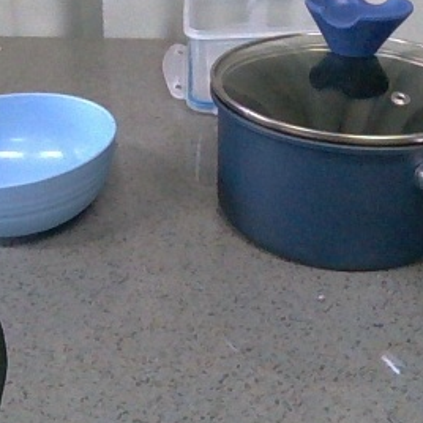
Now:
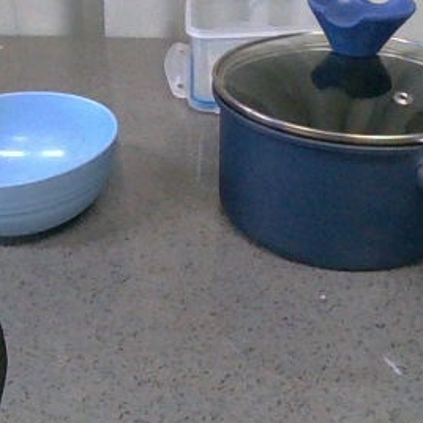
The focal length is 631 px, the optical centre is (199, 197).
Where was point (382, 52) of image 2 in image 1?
[380, 53]
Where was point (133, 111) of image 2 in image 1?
[131, 112]
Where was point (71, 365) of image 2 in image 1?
[70, 365]
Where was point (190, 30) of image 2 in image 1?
[188, 31]
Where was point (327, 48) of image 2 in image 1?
[325, 48]
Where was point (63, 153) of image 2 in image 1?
[61, 154]
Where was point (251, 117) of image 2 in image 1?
[249, 118]
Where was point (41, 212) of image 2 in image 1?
[40, 213]
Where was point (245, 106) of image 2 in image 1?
[243, 107]
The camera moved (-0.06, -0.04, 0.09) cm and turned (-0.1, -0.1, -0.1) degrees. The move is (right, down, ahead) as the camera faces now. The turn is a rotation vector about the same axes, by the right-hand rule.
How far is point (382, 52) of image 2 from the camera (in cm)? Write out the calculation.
Match in image 1: (380, 53)
Lens distortion: small
With the camera's turn undone = (380, 53) rotated by (0.1, 0.1, 0.1) degrees = (382, 52)
Parallax in x = 382 - 382 = 0 px, too small to triangulate
Depth by eye ≈ 40.5 cm
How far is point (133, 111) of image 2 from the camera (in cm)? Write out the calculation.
Match in image 1: (131, 112)
Lens distortion: small
With the camera's turn undone = (131, 112) rotated by (0.1, 0.1, 0.1) degrees = (132, 111)
Parallax in x = 132 - 133 = -1 px, too small to triangulate
Depth by eye ≈ 56.9 cm
